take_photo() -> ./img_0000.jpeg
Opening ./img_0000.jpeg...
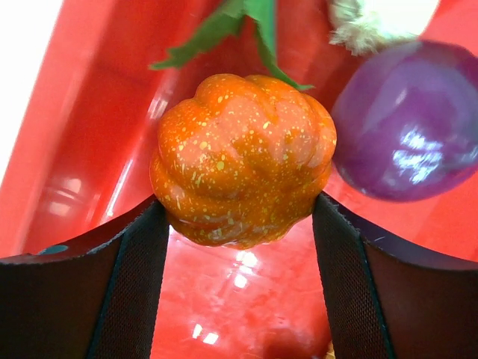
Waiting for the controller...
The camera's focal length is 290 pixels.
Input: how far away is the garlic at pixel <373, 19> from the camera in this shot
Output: About 0.138 m
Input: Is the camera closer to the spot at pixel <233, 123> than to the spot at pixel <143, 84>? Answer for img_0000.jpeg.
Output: Yes
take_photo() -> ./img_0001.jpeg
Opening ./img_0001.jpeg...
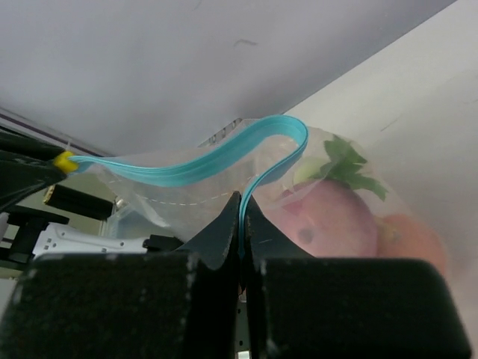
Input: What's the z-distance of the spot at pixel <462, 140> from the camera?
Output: About 0.308 m
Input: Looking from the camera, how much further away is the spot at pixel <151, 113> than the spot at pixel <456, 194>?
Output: About 0.270 m
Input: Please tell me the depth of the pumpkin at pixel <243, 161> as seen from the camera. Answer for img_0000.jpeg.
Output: About 0.102 m
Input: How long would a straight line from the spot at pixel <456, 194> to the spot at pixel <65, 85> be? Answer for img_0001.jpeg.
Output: About 0.587 m
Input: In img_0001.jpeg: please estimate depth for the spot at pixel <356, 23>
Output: About 0.434 m
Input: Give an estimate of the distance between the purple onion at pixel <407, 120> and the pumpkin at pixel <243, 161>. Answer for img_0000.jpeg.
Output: About 0.074 m
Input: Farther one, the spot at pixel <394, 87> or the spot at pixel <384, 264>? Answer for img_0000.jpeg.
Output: The spot at pixel <394, 87>
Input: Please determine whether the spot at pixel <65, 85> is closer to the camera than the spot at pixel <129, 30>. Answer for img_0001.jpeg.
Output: No
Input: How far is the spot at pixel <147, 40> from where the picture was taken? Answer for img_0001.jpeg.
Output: About 0.440 m
